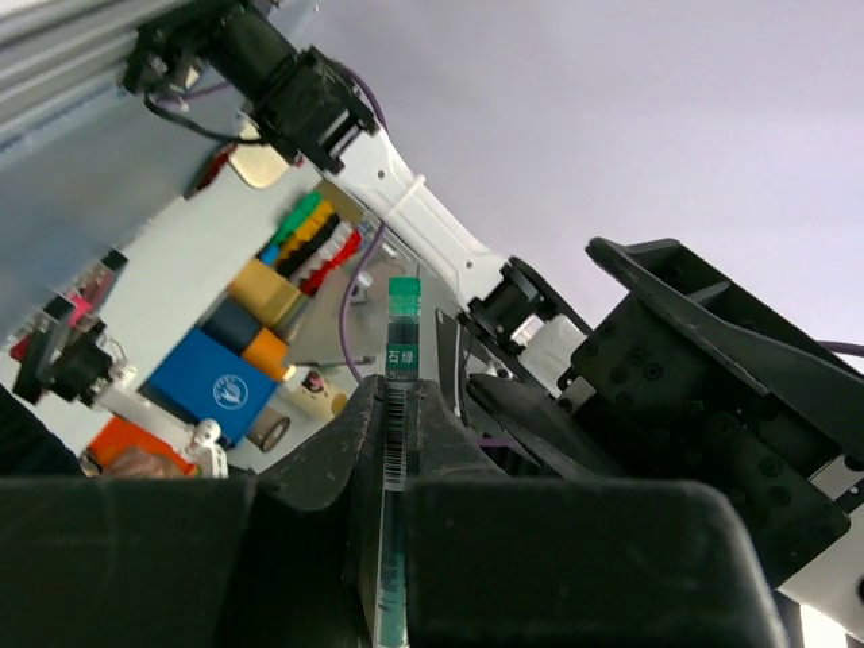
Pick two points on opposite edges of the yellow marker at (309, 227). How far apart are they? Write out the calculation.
Physical span ≈ 44.5 cm
Endpoints: (280, 260), (331, 204)
Apparent span = √((331 - 280)² + (260 - 204)²) = 76 px
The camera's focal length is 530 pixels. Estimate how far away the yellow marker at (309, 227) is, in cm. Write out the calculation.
Distance from the camera = focal length · physical span / apparent span = 530 · 44.5 / 76 = 310.3 cm
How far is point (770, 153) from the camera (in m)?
0.629
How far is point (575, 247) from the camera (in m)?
0.792
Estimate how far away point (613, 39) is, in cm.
60.5
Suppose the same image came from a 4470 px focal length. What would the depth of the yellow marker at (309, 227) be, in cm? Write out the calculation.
Distance from the camera = focal length · physical span / apparent span = 4470 · 44.5 / 76 = 2617.3 cm
